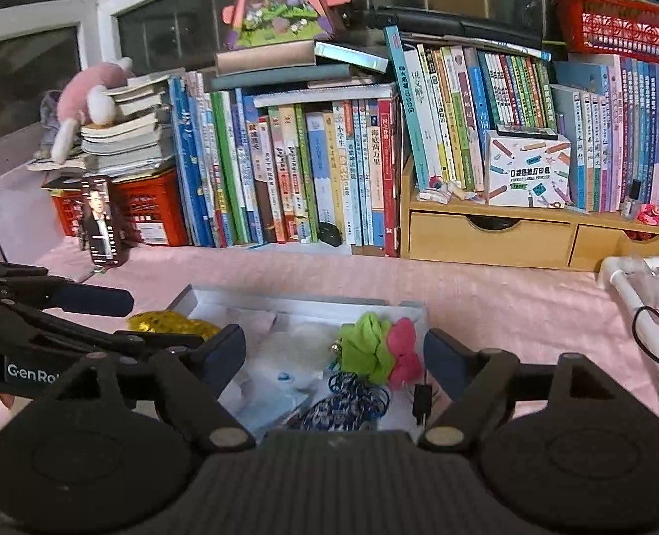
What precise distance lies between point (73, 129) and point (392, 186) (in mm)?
575

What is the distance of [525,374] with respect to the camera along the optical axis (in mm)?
80

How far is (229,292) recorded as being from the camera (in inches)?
17.75

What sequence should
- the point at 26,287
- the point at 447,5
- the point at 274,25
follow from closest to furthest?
the point at 26,287, the point at 274,25, the point at 447,5

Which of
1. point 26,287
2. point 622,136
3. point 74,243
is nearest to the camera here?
point 26,287

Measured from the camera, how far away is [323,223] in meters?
0.59

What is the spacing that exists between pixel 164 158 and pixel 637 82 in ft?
2.35

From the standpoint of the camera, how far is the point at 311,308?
42.6 cm

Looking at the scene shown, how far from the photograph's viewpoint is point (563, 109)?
397 mm

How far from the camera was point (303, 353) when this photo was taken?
335mm

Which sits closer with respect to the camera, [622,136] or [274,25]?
[622,136]

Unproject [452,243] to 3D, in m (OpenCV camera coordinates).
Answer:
(0.167, -0.031, 0.487)

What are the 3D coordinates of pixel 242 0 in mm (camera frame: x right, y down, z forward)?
(-143, -422, 465)

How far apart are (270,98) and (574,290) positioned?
1.634 ft

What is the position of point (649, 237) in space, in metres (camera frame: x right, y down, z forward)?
(0.468, -0.034, 0.389)

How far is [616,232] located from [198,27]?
0.94 meters

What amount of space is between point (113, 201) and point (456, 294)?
561 millimetres

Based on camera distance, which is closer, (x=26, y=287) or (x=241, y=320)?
(x=26, y=287)

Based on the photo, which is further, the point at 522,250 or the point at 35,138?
the point at 35,138

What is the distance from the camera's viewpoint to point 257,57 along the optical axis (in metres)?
0.47

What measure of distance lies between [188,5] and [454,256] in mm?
793

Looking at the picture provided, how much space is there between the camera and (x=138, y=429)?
0.182 ft

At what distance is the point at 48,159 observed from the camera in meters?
0.56
